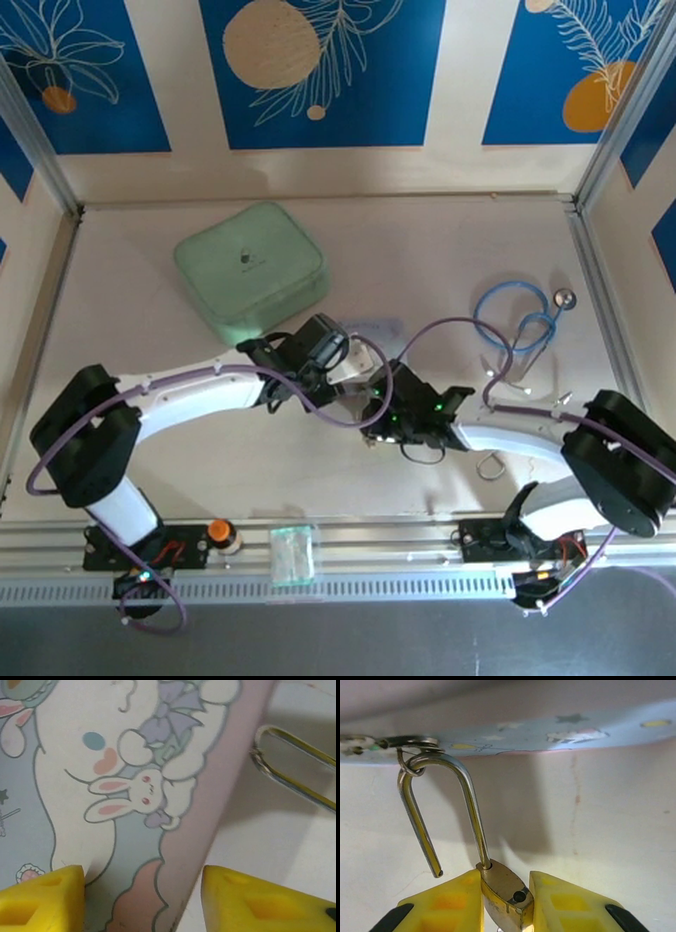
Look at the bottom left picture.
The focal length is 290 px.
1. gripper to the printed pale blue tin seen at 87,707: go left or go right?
left
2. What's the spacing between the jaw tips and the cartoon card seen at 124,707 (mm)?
55 mm away.
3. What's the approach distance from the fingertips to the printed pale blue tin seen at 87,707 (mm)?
I'd say 22 mm.
